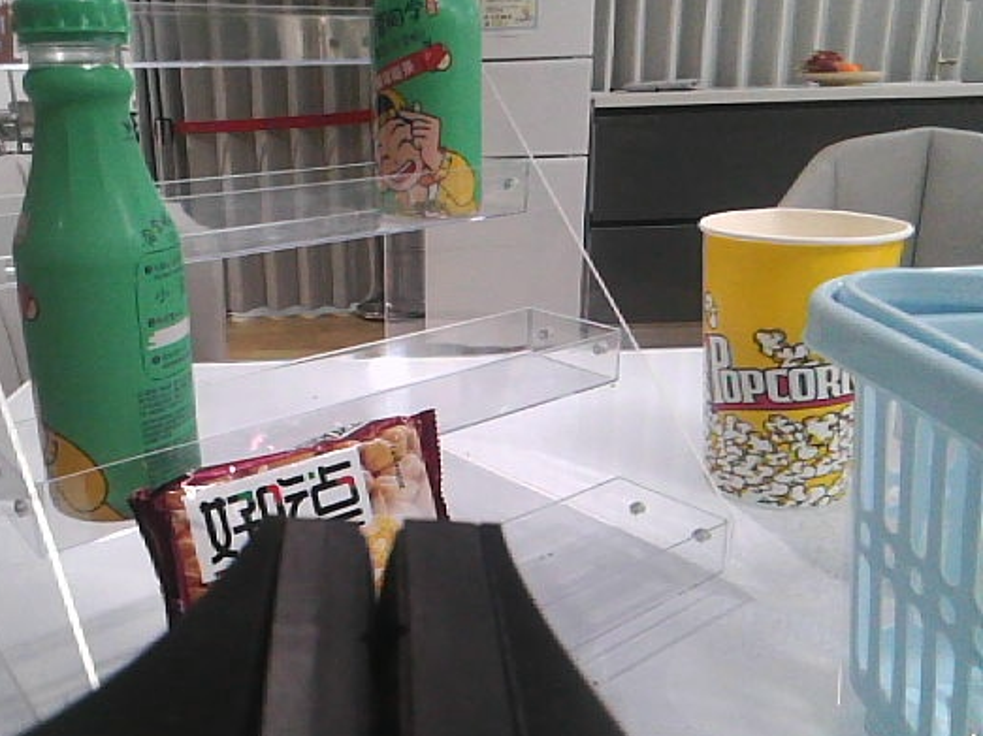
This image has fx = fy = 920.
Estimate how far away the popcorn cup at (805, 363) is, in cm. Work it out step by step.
Real span ≈ 19.8 cm
Edge pixels: (805, 209), (805, 507)
Span in pixels = 507 − 209 = 298 px
Depth = focal length × real span / span in pixels = 920 × 19.8 / 298 = 61.1 cm
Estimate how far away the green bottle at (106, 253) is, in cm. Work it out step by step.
Real span ≈ 6.4 cm
Edge pixels: (13, 266), (179, 243)
Span in pixels = √((179 − 13)² + (266 − 243)²) = 168 px
Depth = focal length × real span / span in pixels = 920 × 6.4 / 168 = 35.0 cm
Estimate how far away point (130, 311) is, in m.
0.362
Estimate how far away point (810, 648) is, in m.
0.456
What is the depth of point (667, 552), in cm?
54.9
